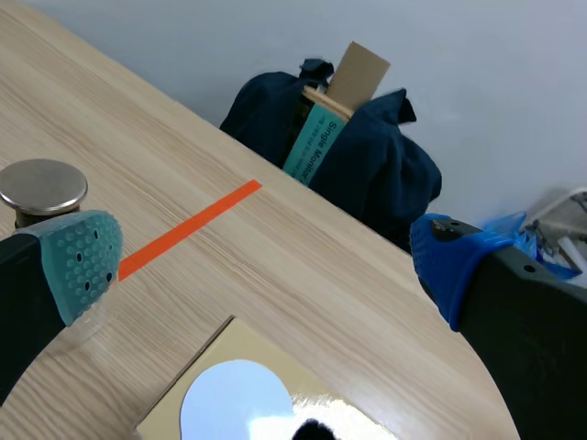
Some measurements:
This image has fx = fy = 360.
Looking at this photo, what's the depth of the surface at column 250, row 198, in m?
~0.527 metres

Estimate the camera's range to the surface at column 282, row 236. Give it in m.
~0.493 metres

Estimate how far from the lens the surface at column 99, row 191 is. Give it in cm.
~44.1 centimetres

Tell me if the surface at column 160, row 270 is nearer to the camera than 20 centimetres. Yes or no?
No

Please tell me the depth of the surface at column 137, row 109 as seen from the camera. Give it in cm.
~59.3 centimetres

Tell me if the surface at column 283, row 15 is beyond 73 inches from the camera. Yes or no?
No

